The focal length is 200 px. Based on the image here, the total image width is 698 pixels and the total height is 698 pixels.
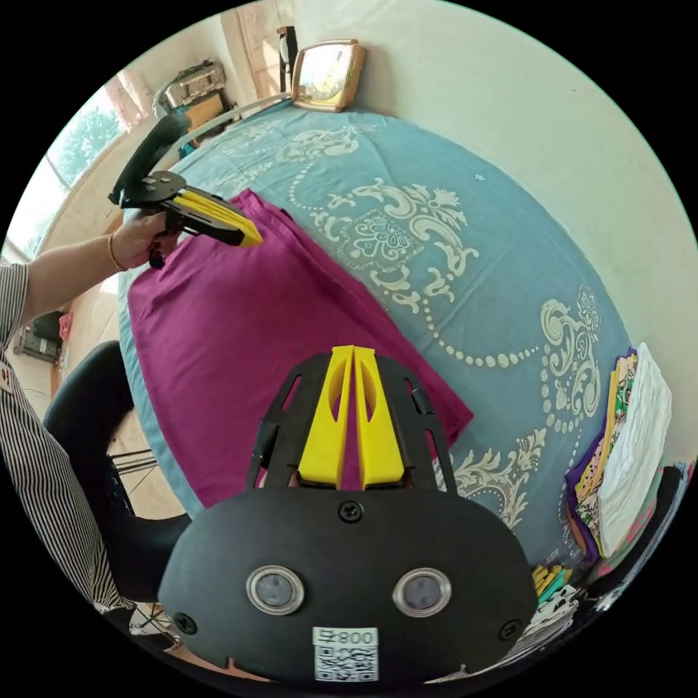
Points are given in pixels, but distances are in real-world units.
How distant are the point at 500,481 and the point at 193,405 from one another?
581mm

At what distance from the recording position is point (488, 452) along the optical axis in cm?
27.9

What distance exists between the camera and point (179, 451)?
284 millimetres

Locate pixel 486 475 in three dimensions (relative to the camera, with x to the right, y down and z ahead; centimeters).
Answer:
(23.4, 21.1, 27.1)

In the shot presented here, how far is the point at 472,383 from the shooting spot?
30.9cm

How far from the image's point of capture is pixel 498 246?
0.365 meters

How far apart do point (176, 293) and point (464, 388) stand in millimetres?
637

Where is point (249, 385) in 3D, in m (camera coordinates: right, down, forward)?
(-0.173, 0.052, 0.313)

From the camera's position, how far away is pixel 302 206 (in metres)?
0.409

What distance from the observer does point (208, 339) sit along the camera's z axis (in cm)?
33.4

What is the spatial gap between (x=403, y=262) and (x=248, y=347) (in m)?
0.328

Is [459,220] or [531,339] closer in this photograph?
[531,339]

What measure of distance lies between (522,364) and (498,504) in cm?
27.0

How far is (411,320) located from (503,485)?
352mm

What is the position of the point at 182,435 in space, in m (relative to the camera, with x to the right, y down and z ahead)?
(-0.327, 0.155, 0.293)

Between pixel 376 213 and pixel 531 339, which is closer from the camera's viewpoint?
pixel 531 339

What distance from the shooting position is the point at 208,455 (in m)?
0.286

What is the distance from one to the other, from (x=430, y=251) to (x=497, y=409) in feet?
1.079

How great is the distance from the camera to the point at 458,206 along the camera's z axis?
39.1 centimetres

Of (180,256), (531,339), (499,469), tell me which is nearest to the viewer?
(499,469)

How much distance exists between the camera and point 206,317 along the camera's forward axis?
1.132 feet

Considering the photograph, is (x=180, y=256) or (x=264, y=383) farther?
(x=180, y=256)

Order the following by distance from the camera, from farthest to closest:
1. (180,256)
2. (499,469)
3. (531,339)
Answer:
(180,256) → (531,339) → (499,469)
